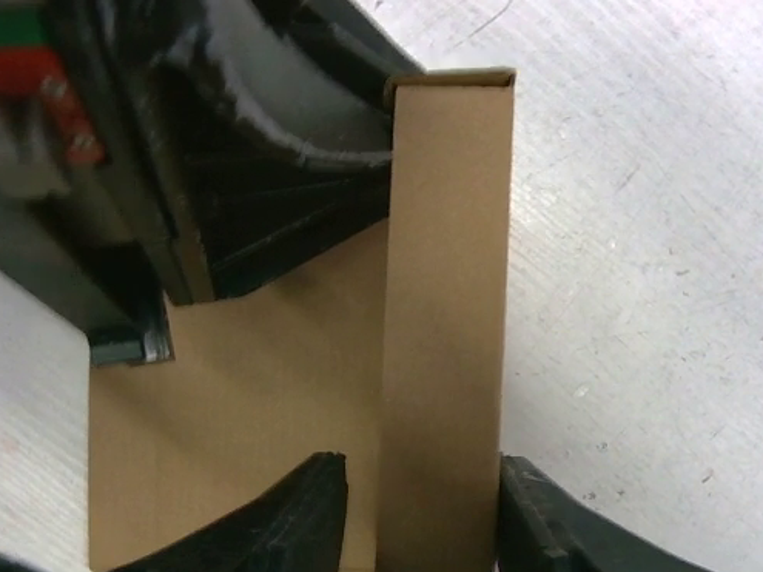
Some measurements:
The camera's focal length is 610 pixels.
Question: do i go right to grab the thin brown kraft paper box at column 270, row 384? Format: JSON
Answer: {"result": false}

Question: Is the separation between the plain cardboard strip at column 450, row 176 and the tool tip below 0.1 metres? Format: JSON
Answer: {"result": true}

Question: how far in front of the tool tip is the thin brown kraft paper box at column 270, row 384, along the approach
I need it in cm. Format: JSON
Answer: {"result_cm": 4.8}

